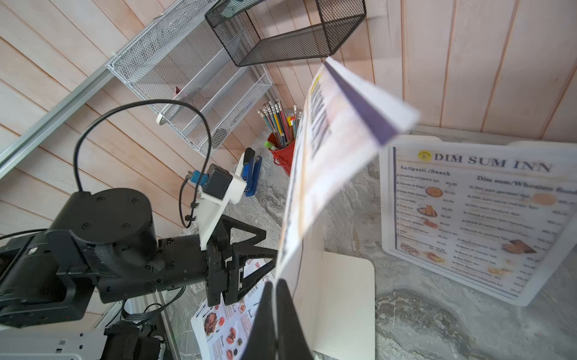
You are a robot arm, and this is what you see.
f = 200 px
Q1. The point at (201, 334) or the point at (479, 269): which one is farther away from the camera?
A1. the point at (201, 334)

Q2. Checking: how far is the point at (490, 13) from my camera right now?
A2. about 11.7 inches

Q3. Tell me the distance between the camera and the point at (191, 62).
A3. about 23.0 inches

